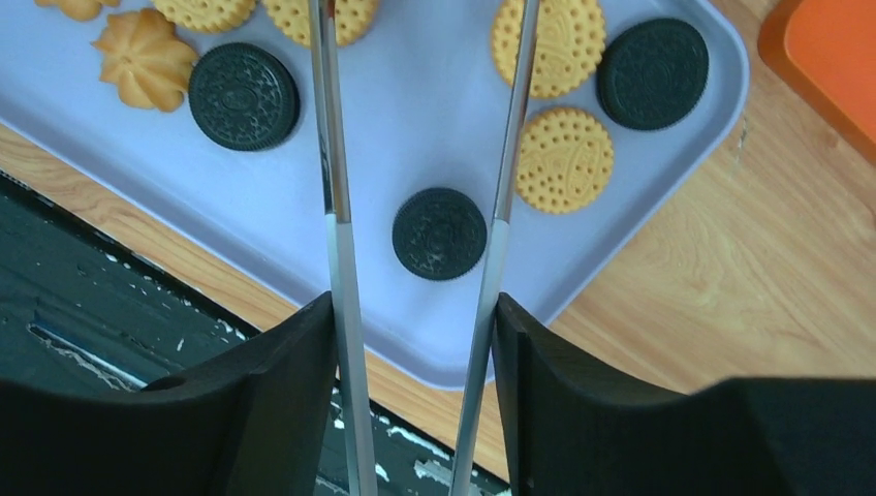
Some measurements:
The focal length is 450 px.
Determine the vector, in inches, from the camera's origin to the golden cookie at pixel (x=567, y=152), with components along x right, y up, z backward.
2.4, 1.7, -7.9
